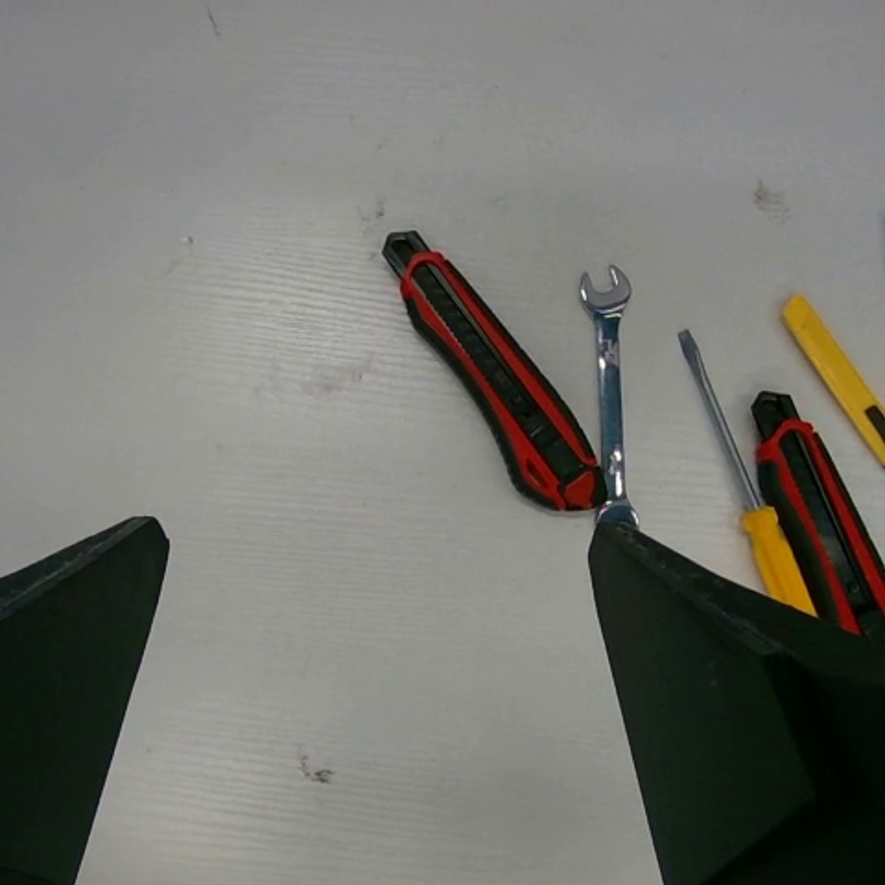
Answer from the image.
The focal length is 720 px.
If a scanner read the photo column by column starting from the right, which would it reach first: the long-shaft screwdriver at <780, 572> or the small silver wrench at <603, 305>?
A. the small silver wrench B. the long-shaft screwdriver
B.

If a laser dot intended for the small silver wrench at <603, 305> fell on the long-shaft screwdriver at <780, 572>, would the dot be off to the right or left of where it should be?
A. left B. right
B.

